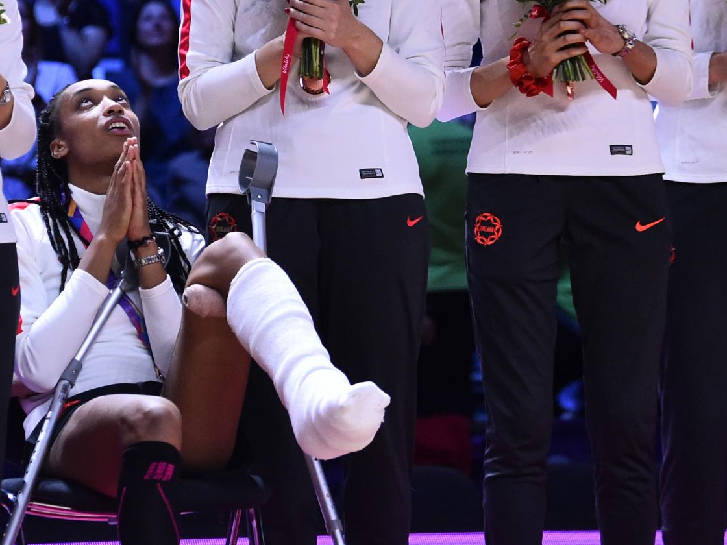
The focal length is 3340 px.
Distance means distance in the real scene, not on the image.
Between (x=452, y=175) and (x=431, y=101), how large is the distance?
19.0 ft

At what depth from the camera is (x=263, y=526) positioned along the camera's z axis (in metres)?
7.98

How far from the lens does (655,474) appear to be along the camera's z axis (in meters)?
8.35

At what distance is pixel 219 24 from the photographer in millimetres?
8321

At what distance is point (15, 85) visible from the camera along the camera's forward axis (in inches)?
327

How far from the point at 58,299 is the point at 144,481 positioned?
107 centimetres

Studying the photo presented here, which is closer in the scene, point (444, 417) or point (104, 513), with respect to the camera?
point (104, 513)

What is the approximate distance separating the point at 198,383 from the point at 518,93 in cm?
108

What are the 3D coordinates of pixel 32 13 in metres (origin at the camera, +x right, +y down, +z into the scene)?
(-1.59, -1.24, 15.96)

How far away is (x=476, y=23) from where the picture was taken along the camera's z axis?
849 centimetres

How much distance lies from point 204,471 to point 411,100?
1.02 meters

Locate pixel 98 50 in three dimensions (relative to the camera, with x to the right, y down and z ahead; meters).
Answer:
(-1.30, -1.09, 16.37)

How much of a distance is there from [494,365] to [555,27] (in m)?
0.82

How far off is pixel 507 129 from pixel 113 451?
1.28m

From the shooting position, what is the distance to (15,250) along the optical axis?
26.4 feet

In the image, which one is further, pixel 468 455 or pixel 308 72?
pixel 468 455

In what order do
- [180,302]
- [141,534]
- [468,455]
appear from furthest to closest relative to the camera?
1. [468,455]
2. [180,302]
3. [141,534]

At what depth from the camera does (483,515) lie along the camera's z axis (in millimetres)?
9469

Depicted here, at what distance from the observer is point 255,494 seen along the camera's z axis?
765cm

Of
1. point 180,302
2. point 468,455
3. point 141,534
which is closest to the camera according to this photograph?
point 141,534

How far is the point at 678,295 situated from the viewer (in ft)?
27.1

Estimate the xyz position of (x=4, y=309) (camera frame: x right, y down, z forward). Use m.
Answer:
(-0.85, 0.09, 7.86)

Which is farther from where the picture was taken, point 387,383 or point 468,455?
point 468,455
